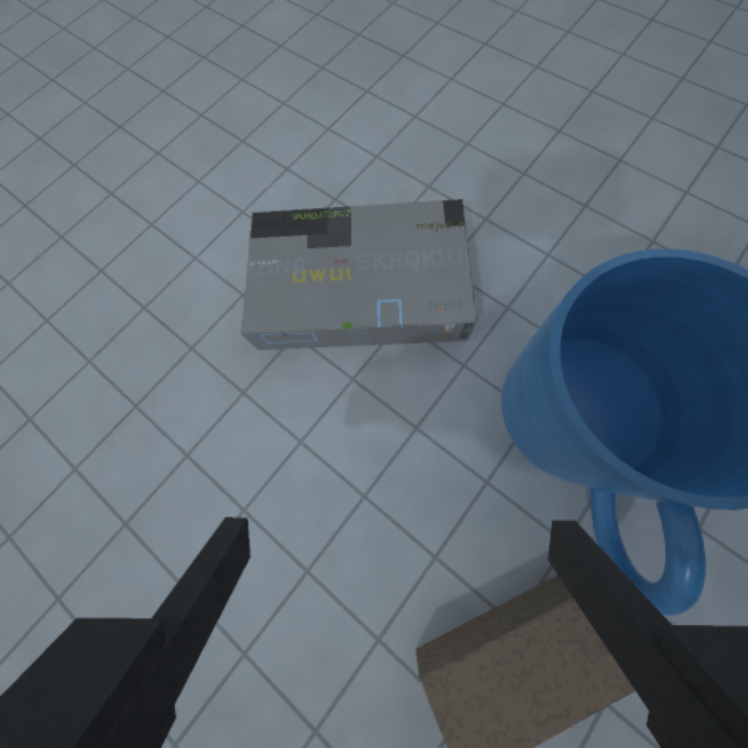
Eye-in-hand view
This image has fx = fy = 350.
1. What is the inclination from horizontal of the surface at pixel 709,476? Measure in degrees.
86
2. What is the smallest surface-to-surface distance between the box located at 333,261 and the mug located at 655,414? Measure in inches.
1.0
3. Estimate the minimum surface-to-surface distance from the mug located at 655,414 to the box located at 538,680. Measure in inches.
0.4
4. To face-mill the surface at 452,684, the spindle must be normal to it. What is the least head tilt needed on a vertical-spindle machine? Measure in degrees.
0
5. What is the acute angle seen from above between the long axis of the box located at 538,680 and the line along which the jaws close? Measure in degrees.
25
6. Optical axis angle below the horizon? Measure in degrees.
73
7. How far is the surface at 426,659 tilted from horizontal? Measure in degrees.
90
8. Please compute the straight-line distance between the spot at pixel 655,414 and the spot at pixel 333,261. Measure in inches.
7.4
